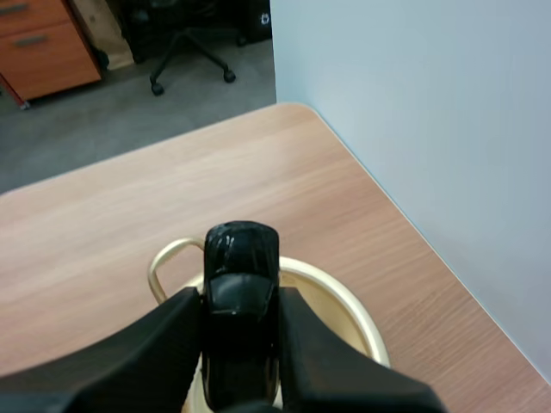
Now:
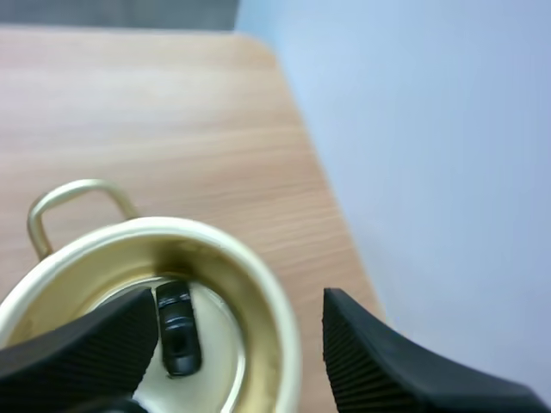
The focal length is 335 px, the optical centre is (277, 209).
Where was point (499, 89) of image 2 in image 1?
[494, 60]
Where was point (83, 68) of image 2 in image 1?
[168, 166]
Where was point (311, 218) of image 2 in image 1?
[379, 234]
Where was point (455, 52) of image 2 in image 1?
[447, 47]
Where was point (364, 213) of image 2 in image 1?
[428, 215]
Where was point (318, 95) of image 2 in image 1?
[355, 127]
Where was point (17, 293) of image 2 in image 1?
hidden
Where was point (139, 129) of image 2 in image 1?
[216, 198]
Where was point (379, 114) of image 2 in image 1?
[408, 121]
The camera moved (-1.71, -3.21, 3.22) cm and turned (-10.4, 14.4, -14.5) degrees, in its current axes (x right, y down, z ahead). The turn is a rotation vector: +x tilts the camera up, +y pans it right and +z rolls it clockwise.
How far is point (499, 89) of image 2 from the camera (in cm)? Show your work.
Match in image 1: (494, 60)
Lens distortion: small
Without the rotation = (494, 60) rotated by (10.4, -14.4, 14.5) degrees = (436, 55)
Disparity in x = 436 - 499 = -63 px
Pixels from centre = 436 - 277 = 159 px
Depth = (focal length · move right - pixels from centre · move ahead) / disparity = (335 · (-1.71) - 159 · 3.22) / (-63) = (-572.85 - 511.98) / (-63) = -1084.83 / (-63) = 17.2 cm
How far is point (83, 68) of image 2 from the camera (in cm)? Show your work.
Match in image 1: (168, 166)
Lens distortion: small
Without the rotation = (168, 166) rotated by (10.4, -14.4, 14.5) degrees = (82, 50)
Disparity in y = 50 - 68 = -18 px
Pixels from centre = 50 - 209 = -159 px
Depth = (focal length · move down - pixels from centre · move ahead) / disparity = (335 · (-3.21) - (-159) · 3.22) / (-18) = (-1075.35 - (-511.98)) / (-18) = -563.37 / (-18) = 31.3 cm
